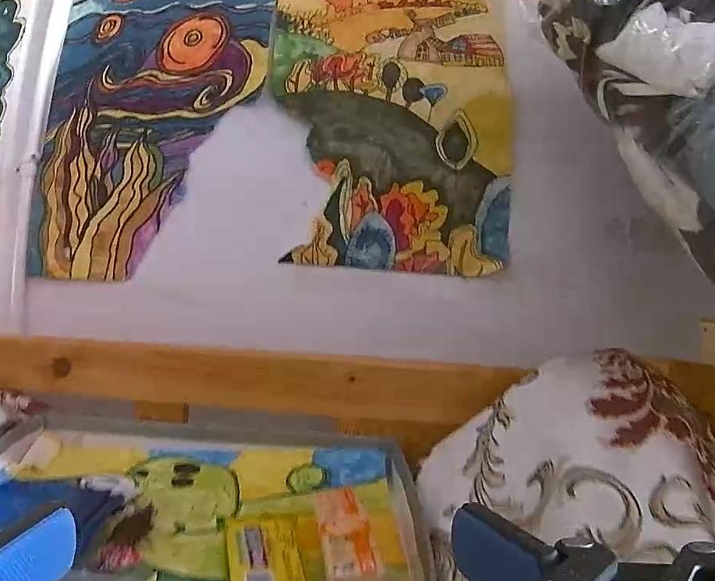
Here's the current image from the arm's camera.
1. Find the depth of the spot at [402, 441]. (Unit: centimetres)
Roughly 51.9 cm from the viewpoint.
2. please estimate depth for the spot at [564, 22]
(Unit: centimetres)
Roughly 42.4 cm.
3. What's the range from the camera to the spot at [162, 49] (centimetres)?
It's 59.8 cm away.
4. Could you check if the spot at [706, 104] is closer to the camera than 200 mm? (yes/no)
no
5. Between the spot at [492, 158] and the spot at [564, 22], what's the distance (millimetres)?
Somewhere around 201 mm.
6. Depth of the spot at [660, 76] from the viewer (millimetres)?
That's 367 mm.
